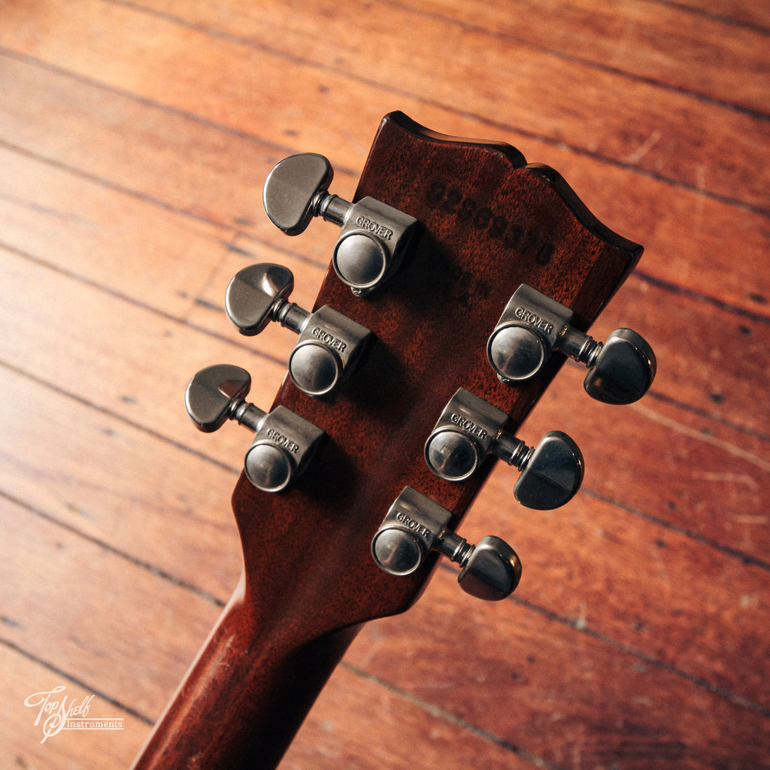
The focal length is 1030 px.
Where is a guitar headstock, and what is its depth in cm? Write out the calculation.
Position in the image: (415, 371)
Edges: (292, 637), (515, 152)
Span in the image = √((515 - 292)² + (637 - 152)²) = 534 px
Real span ≈ 17.1 cm
Distance = focal length × real span / span in the image = 1030 × 17.1 / 534 = 33.0 cm
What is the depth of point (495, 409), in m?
0.326
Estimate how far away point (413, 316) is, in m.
0.337
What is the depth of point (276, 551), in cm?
36.0
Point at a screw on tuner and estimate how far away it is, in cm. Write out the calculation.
Position in the image: (556, 332)
Edges: (498, 325), (653, 377)
Span in the image = √((653 - 498)² + (377 - 325)²) = 163 px
Real span ≈ 4.8 cm
Distance = focal length × real span / span in the image = 1030 × 4.8 / 163 = 30.3 cm
